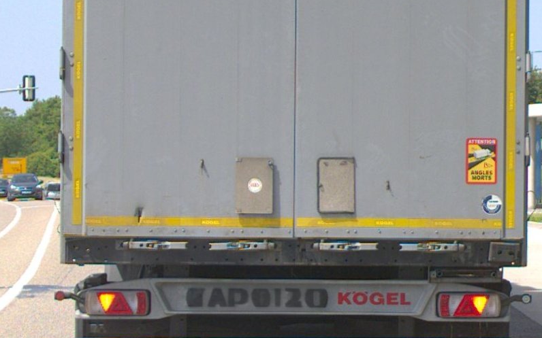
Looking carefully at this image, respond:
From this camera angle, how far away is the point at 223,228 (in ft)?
40.3

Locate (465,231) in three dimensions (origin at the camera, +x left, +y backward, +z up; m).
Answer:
(-1.02, -12.28, -0.33)

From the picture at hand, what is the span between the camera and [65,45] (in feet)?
40.0

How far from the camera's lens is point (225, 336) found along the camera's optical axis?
13306mm

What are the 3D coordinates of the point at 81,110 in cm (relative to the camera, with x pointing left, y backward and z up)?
(97, -1197, 30)

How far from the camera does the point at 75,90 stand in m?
12.1

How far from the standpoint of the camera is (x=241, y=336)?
13326 mm

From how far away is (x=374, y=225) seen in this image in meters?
12.2

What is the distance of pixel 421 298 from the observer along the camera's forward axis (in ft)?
41.2

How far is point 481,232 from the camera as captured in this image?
12278 millimetres

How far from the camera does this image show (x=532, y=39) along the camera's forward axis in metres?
12.3
